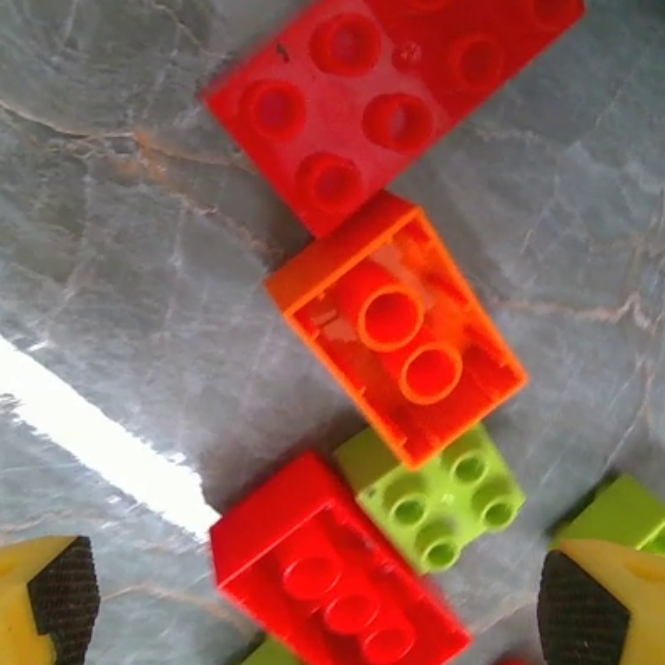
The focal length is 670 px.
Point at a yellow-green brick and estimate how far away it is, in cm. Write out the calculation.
Pixel: (439, 497)
Endpoints: (373, 519), (494, 445)
Size in pixels = √((494 − 373)² + (519 − 445)²) = 142 px
True size ≈ 3.2 cm
Depth = focal length × true size ÷ size in pixels = 670 × 3.2 ÷ 142 = 15.1 cm
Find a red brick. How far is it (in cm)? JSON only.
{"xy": [394, 59], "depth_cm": 11.2}
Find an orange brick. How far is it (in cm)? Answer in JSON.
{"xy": [394, 331], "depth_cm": 13.0}
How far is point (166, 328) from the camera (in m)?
0.140
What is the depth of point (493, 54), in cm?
11.5
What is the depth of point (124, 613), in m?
0.163
